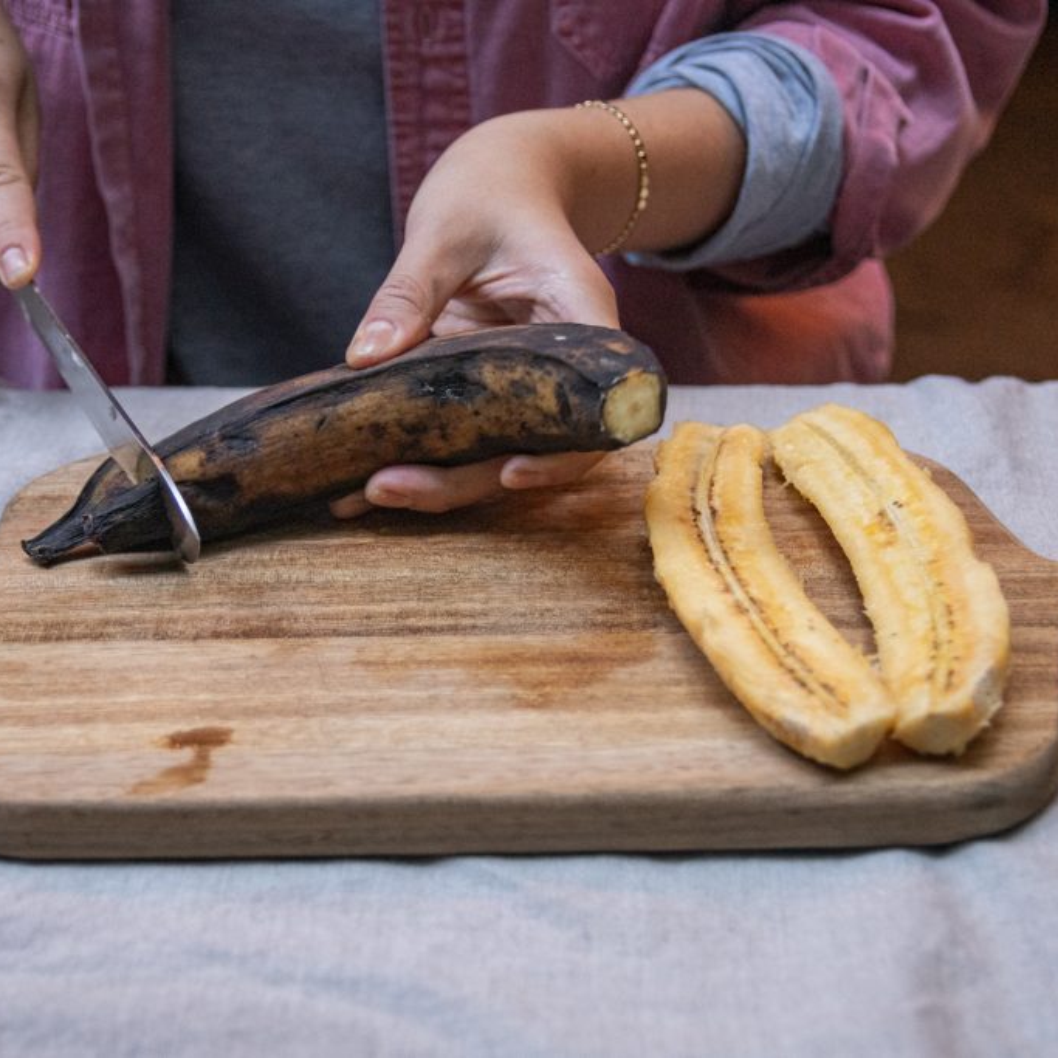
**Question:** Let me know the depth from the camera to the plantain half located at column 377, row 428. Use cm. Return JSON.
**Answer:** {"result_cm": 76.6}

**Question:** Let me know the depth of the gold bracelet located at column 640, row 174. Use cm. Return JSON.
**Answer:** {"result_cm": 87.4}

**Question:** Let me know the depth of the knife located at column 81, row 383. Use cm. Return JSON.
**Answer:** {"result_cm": 76.0}

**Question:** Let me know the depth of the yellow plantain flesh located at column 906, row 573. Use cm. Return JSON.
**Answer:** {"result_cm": 71.4}

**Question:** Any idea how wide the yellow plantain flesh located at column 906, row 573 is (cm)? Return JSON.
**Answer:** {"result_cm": 4.0}

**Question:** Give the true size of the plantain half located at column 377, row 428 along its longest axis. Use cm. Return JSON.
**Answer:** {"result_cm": 23.1}

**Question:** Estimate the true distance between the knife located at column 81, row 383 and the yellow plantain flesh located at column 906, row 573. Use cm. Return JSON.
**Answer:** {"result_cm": 29.2}

